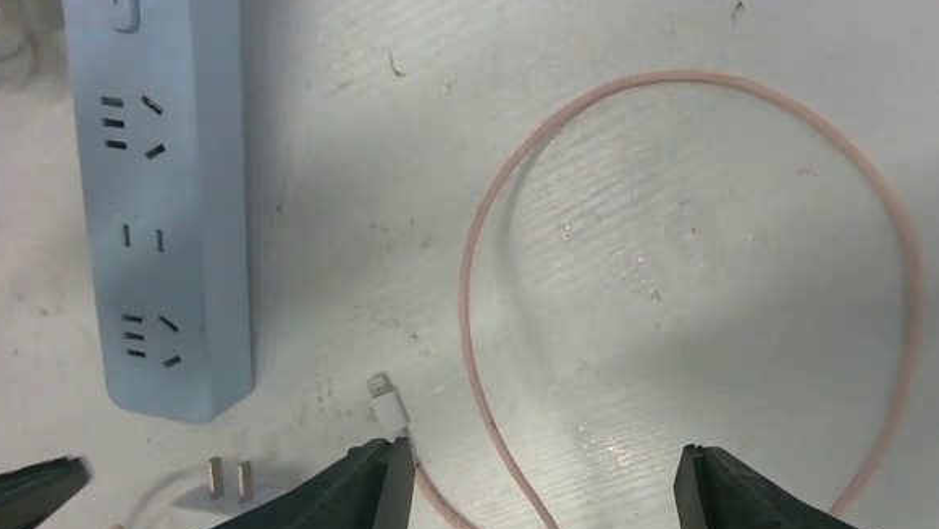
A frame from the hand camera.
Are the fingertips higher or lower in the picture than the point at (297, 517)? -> higher
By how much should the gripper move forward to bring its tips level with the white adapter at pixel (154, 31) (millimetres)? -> 126
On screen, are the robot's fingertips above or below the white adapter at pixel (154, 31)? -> below
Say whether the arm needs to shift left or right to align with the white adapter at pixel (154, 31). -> left
